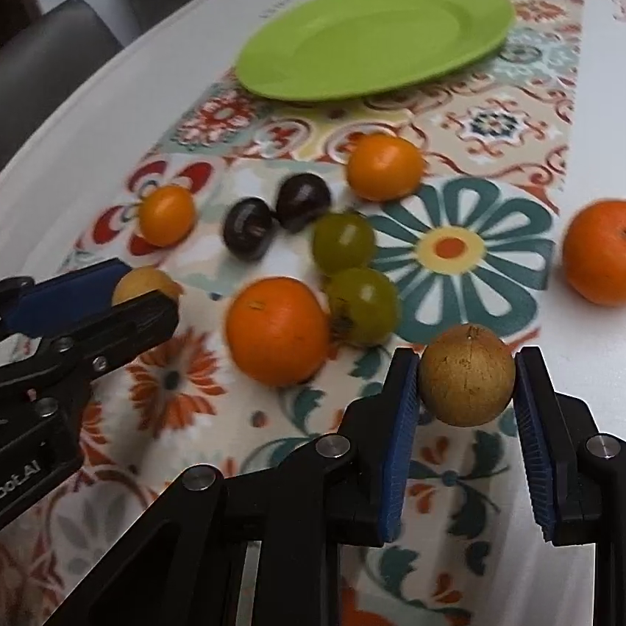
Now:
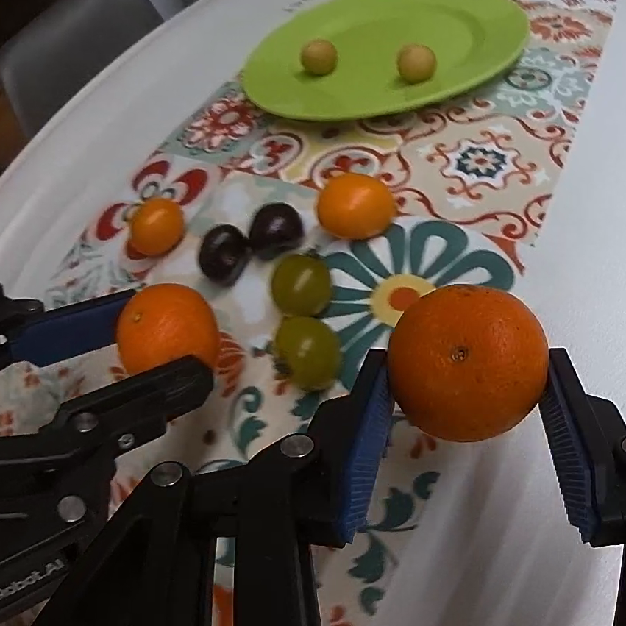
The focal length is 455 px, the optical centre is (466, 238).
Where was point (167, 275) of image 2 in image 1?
[182, 263]
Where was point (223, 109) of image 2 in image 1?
[216, 108]
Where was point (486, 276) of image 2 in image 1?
[525, 220]
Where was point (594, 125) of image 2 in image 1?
[588, 88]
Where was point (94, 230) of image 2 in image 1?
[90, 236]
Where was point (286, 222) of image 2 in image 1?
[314, 190]
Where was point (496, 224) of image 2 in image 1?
[523, 175]
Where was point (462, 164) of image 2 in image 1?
[476, 127]
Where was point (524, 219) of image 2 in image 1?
[547, 168]
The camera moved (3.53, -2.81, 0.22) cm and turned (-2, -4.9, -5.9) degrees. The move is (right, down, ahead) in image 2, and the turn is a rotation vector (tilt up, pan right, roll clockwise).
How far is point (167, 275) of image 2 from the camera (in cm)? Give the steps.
Match in image 1: (182, 263)
Lens distortion: too large to triangulate
Estimated depth ≈ 20.7 cm
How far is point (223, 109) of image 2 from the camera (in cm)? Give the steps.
Match in image 1: (216, 108)
Lens distortion: too large to triangulate
Estimated depth ≈ 30.6 cm
